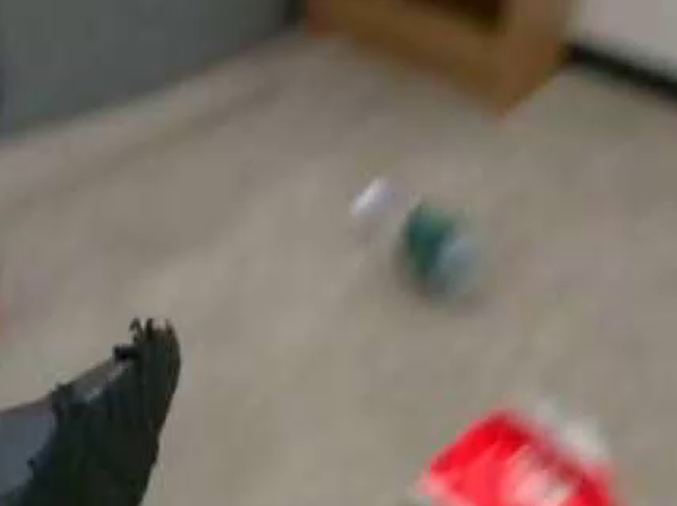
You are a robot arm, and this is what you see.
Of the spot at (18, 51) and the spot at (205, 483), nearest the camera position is the spot at (205, 483).
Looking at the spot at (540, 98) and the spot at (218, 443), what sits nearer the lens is the spot at (218, 443).
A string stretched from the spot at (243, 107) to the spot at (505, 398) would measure five hundred ninety-eight millimetres.
